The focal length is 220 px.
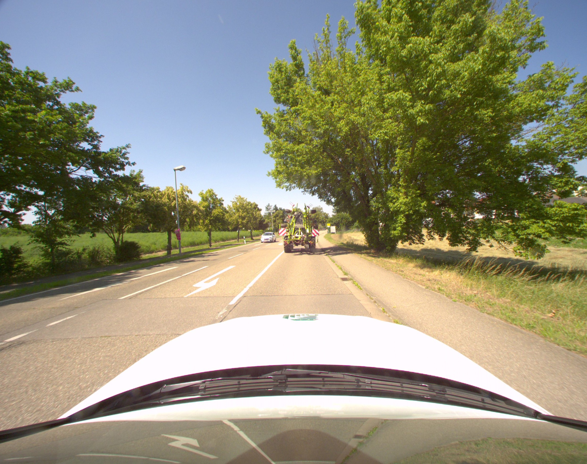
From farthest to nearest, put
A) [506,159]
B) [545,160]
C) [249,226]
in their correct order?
[249,226], [506,159], [545,160]

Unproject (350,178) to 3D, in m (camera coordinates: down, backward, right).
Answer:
(-2.73, -11.73, 2.83)

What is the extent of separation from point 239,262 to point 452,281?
29.4ft

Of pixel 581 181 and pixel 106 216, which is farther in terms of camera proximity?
pixel 106 216

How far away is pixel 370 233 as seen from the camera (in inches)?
607

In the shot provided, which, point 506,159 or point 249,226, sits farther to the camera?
point 249,226

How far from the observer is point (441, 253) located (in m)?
22.1

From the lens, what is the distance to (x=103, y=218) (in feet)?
53.4

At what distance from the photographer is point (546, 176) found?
27.3ft

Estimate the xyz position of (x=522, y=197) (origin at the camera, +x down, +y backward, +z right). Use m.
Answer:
(-1.45, -9.76, 9.98)

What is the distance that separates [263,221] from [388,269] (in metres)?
44.6

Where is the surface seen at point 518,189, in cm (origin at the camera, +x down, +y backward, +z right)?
(-157, -858, 864)

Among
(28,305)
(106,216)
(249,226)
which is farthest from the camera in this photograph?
(249,226)

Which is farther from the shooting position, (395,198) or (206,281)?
(395,198)

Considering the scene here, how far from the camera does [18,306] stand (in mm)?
4953

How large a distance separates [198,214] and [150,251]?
32.3 feet

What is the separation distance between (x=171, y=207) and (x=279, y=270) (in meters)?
16.3

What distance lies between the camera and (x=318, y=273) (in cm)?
810

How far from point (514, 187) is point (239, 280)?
1119cm

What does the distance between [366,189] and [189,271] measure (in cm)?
1252

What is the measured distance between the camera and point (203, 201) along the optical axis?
32.0 m

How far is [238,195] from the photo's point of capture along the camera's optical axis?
41.8 m

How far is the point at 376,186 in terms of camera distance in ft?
38.5
